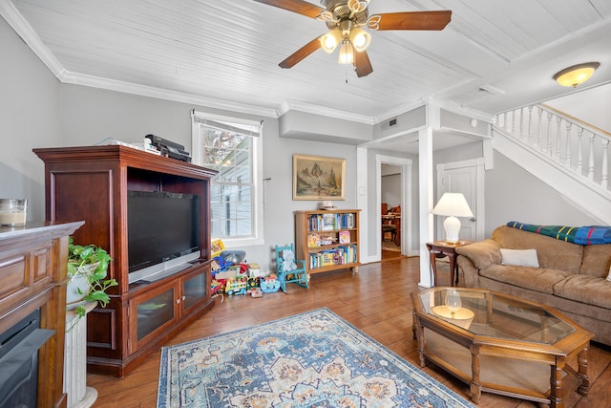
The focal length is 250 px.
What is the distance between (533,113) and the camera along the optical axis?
12.5 ft

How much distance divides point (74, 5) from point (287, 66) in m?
1.58

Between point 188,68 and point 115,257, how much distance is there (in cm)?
201

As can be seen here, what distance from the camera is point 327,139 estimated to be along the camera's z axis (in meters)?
4.01

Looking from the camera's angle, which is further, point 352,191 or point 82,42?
point 352,191

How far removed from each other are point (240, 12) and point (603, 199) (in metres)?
4.55

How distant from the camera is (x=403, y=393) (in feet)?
4.85

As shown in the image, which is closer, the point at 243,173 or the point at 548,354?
the point at 548,354

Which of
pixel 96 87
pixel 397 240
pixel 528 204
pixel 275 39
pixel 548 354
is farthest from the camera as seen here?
pixel 397 240

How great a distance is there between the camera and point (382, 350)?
6.25 ft

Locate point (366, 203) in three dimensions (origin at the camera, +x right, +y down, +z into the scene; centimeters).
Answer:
(113, -2, 457)

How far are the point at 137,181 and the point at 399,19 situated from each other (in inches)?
102

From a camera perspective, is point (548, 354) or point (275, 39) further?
point (275, 39)

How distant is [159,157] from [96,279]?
93 cm

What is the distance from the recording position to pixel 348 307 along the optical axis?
2.73 m

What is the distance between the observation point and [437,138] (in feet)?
13.9

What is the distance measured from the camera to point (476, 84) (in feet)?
9.51

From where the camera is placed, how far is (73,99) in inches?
105

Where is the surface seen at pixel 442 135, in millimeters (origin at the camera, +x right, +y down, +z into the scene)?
(2253, -1130, 4043)

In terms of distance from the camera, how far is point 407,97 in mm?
3377

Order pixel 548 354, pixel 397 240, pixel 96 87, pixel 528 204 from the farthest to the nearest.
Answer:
1. pixel 397 240
2. pixel 528 204
3. pixel 96 87
4. pixel 548 354

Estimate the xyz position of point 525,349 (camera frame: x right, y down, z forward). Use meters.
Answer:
(1.20, 0.79, 1.34)

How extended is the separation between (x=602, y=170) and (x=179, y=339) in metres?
5.02
